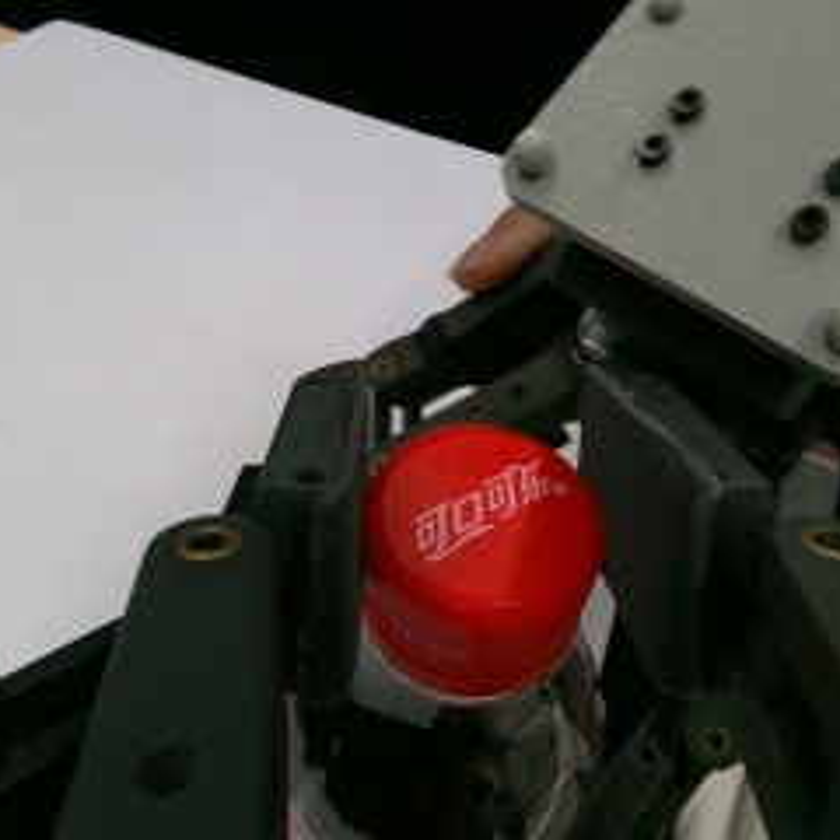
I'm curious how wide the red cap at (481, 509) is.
2.8 cm
